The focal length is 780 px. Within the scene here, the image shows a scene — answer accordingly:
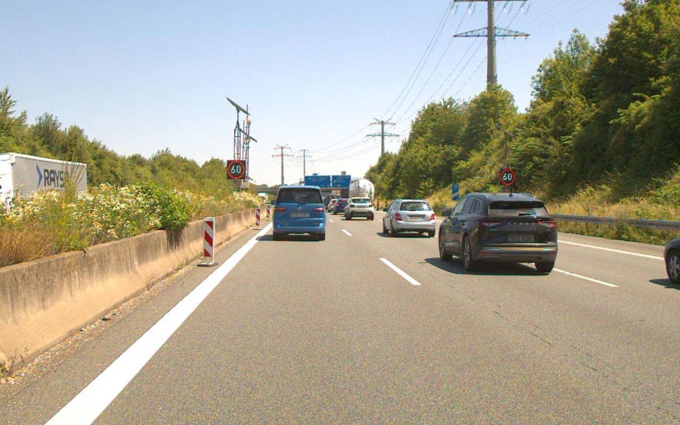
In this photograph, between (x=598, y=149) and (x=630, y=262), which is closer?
(x=630, y=262)

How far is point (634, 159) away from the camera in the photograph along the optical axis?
4332 cm

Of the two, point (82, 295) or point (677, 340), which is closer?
point (677, 340)

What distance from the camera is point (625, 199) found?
3784 centimetres

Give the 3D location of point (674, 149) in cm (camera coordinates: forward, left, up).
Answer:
(4085, -1735, 310)

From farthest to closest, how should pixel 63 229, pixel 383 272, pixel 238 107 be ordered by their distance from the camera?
pixel 238 107 → pixel 383 272 → pixel 63 229

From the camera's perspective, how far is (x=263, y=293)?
1232cm

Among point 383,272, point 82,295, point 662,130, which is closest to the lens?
point 82,295

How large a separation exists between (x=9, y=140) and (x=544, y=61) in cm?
5026

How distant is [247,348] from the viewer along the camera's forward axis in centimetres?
785

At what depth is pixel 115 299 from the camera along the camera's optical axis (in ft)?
34.0

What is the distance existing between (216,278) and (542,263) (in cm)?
678

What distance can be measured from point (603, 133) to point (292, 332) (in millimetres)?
45002

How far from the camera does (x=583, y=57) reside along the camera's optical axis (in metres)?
61.3

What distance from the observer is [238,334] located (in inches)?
341

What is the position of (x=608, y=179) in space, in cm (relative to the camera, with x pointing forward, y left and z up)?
(4615, -1579, 185)

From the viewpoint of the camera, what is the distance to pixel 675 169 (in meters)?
39.6

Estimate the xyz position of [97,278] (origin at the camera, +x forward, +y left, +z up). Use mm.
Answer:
(9993, 3145, -822)

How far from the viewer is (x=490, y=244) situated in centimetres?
1559

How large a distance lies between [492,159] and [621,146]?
91.5ft

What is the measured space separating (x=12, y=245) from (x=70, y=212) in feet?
6.56

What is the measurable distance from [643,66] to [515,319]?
41837 mm

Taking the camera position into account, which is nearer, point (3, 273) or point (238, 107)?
point (3, 273)
